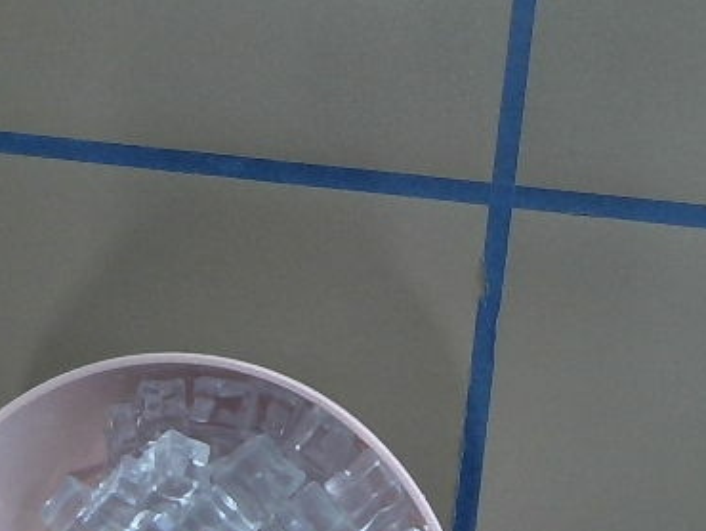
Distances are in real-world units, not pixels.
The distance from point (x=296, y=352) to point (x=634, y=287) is 15.0 centimetres.
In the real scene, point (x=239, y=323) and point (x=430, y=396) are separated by 9.1 centimetres, point to point.
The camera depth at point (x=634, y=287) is 37.9 centimetres.
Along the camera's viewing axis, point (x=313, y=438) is 33.8 centimetres out.
